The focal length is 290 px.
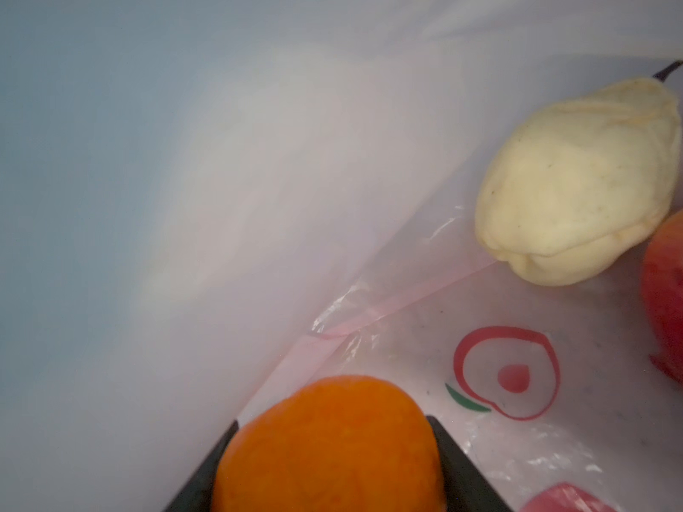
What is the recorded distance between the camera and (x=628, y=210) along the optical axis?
10.9 centimetres

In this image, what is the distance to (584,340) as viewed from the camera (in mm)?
147

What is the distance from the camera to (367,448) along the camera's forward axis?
64mm

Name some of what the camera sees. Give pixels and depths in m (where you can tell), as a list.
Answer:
- whitish fruit [575, 186]: 0.111 m
- orange fruit [329, 447]

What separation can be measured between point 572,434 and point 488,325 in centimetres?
5.7

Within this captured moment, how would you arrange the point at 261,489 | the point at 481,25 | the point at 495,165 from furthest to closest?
the point at 481,25, the point at 495,165, the point at 261,489

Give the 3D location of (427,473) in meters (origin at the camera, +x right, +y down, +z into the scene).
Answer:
(0.019, 0.046, 0.065)

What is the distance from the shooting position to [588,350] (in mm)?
145

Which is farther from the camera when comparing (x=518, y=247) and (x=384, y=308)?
(x=384, y=308)

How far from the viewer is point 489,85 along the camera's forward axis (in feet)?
0.72

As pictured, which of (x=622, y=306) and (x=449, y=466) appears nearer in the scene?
(x=449, y=466)

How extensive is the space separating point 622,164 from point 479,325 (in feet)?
0.32

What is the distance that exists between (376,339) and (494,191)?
120mm

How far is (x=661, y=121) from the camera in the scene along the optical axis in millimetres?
104

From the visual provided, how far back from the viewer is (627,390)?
0.13 meters

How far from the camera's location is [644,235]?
4.66 inches

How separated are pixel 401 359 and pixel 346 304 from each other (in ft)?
0.20

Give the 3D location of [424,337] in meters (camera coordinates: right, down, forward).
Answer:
(0.054, 0.050, 0.190)
